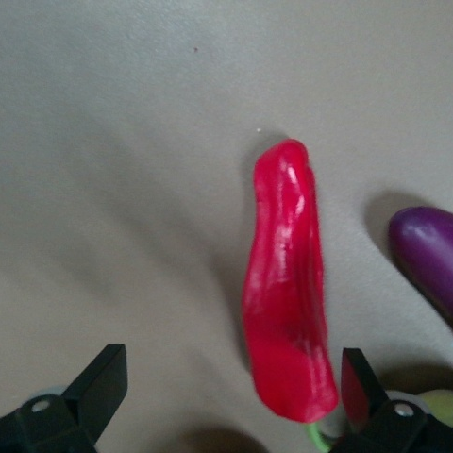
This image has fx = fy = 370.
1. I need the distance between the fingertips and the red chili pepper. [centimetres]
3.9
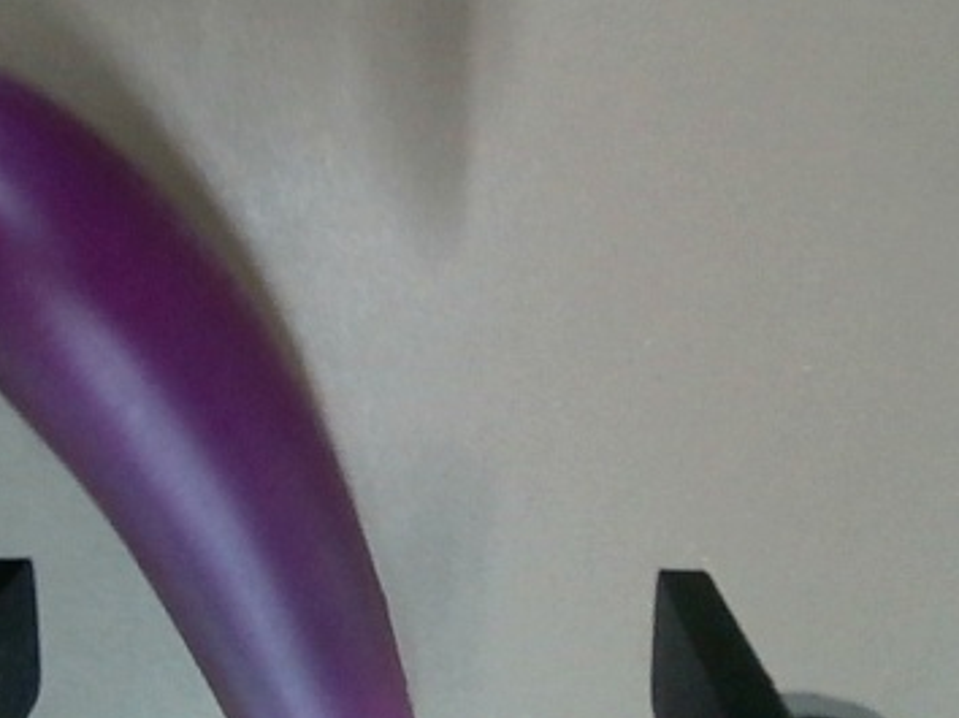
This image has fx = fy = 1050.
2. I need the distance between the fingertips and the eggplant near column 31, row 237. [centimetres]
7.9
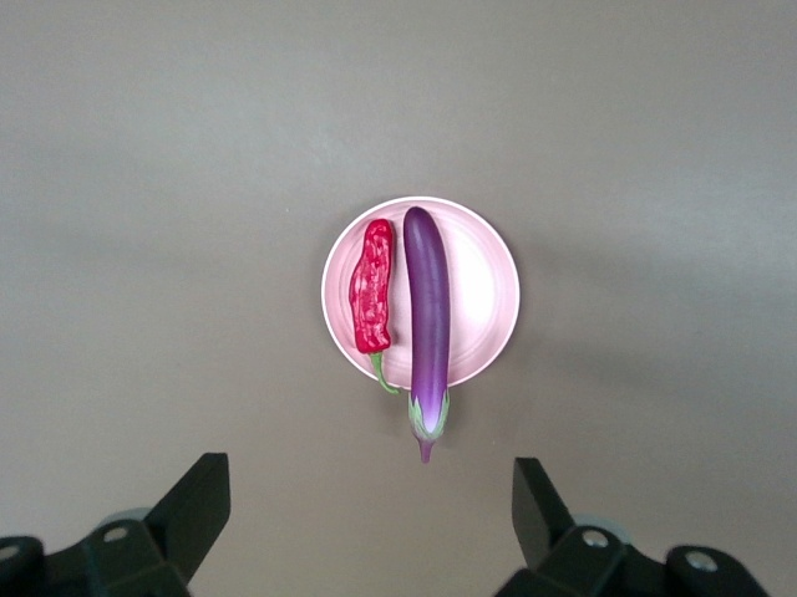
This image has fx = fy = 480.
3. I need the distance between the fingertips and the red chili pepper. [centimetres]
32.3
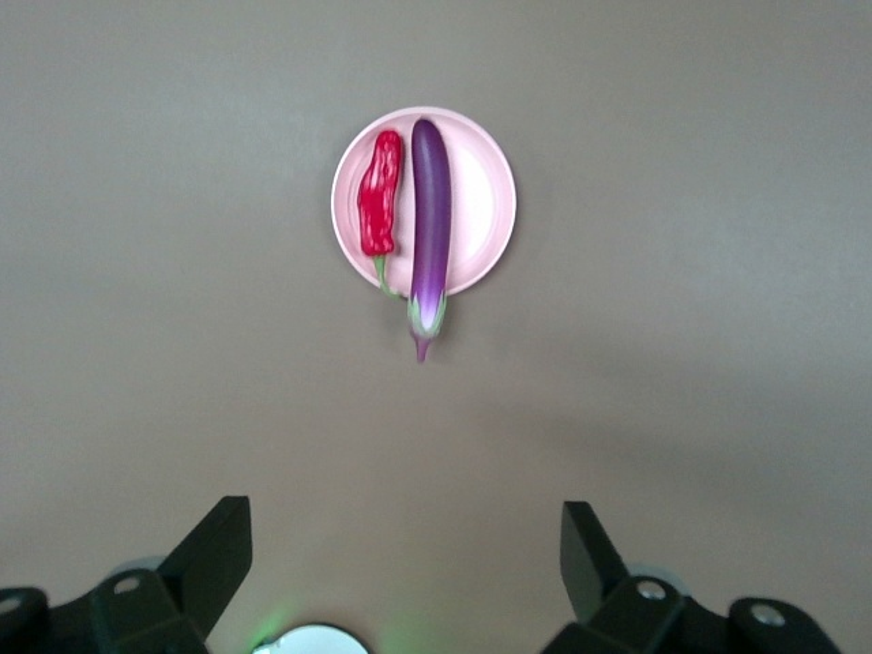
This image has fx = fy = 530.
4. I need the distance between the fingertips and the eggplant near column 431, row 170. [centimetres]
43.0
